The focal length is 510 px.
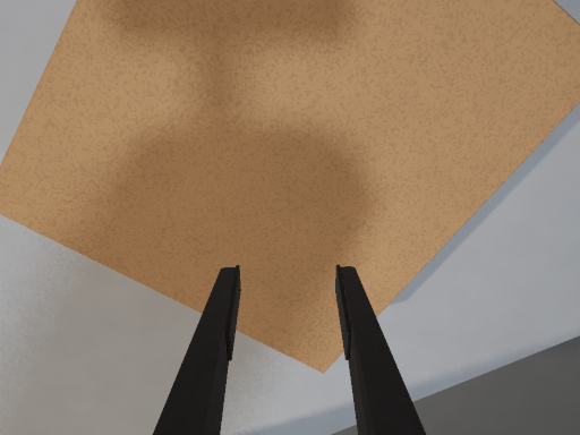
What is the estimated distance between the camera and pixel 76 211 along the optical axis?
0.22 m

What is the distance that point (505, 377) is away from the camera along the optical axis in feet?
4.89

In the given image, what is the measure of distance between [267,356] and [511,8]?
234 millimetres

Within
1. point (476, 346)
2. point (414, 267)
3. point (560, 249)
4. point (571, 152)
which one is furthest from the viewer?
point (476, 346)

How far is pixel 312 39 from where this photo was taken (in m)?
0.19

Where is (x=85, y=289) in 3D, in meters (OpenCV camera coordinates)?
(-0.118, 0.042, 0.293)

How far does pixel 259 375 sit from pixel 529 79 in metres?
0.23

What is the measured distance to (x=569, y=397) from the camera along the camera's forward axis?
1.54 metres

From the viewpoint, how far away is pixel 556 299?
12.24 inches

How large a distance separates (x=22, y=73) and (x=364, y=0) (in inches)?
6.27

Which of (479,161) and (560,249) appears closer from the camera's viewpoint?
(479,161)

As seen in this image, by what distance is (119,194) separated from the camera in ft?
0.72

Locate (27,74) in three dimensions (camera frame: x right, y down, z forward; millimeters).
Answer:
(-122, -66, 236)

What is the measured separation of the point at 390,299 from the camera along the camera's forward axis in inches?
9.97

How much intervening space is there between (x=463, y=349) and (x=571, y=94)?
7.09 inches

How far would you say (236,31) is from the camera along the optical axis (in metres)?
0.19

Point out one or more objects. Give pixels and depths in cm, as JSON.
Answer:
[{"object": "box", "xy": [283, 143], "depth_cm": 21.3}]
